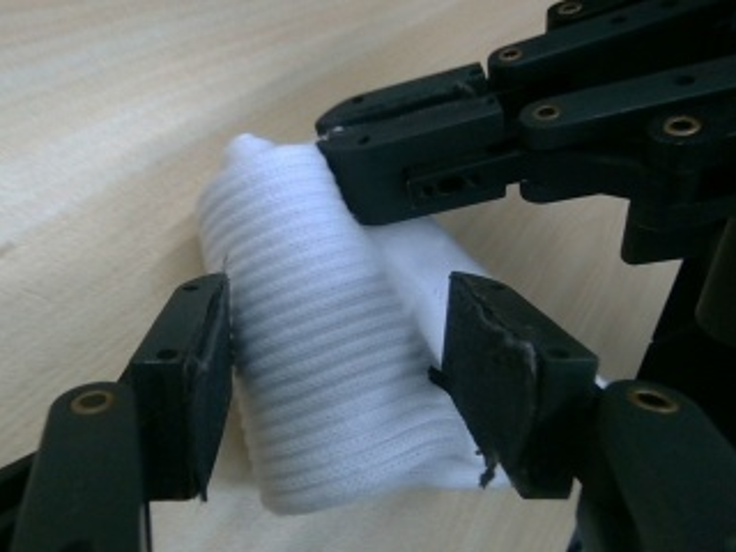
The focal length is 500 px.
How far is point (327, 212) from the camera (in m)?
0.107
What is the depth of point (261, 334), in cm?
10.0
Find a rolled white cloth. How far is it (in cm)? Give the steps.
Pixel: (330, 355)
Opposite edges: (331, 172), (378, 493)
Span in pixels = sqrt((378 - 331)^2 + (493 - 172)^2) = 324 px
Real span ≈ 6.8 cm
Depth = focal length * real span / span in pixels = 500 * 6.8 / 324 = 10.5 cm
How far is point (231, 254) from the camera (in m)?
0.109
